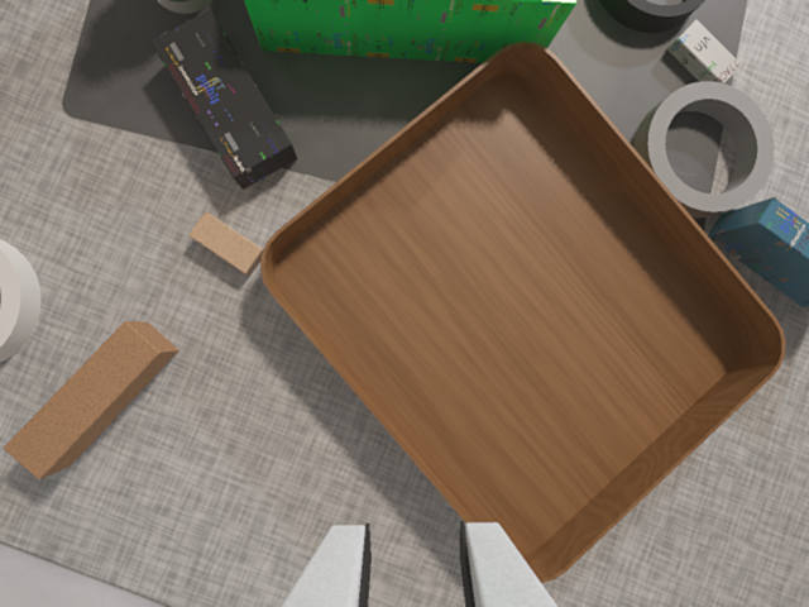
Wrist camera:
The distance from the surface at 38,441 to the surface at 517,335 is 14 in.
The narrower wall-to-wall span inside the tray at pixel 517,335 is 10 in.
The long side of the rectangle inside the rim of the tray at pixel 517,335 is 12 in.
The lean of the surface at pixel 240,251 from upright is 90°.
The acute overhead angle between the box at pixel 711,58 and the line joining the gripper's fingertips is 45°.
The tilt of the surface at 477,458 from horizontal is 0°.
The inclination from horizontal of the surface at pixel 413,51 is 90°.
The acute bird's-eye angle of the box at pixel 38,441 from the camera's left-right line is 48°.
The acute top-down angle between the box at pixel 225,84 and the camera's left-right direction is 59°.
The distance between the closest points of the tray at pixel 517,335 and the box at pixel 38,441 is 3 in.
